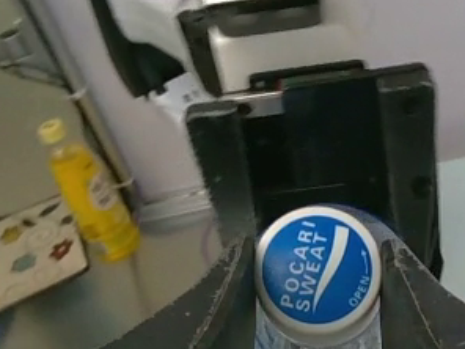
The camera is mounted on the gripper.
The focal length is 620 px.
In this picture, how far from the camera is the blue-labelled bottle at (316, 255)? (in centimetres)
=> Depth: 13.6 cm.
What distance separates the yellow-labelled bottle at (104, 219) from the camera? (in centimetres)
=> It's 83.5 cm away.
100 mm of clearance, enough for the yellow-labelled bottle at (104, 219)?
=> yes
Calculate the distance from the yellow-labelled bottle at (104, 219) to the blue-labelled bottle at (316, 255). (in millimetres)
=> They're about 761 mm apart.
